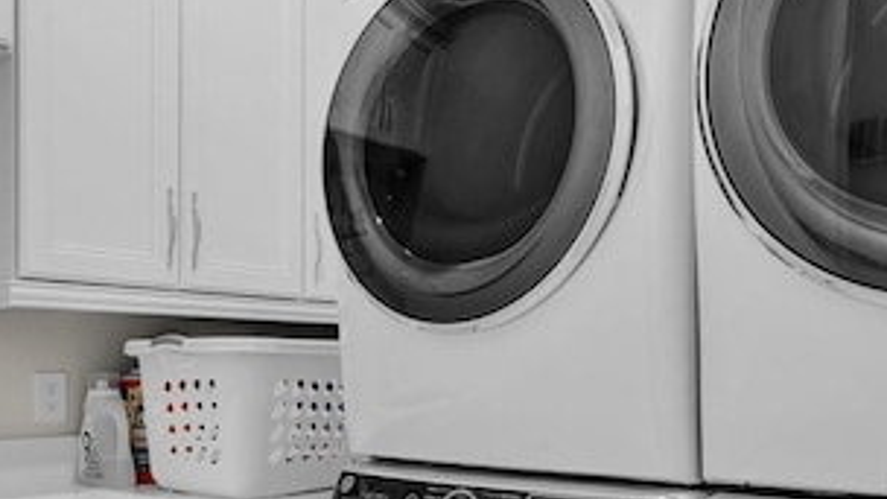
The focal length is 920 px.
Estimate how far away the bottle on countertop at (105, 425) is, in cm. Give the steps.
Edges: (105, 376), (105, 487)
Real size ≈ 27.8 cm
Size in the image = 487 − 376 = 111 px
Depth = focal length × real size / size in the image = 920 × 27.8 / 111 = 230.4 cm
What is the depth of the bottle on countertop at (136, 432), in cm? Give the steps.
Edges: (127, 369), (146, 484)
Real size ≈ 29.6 cm
Size in the image = √((146 − 127)² + (484 − 369)²) = 117 px
Depth = focal length × real size / size in the image = 920 × 29.6 / 117 = 232.8 cm
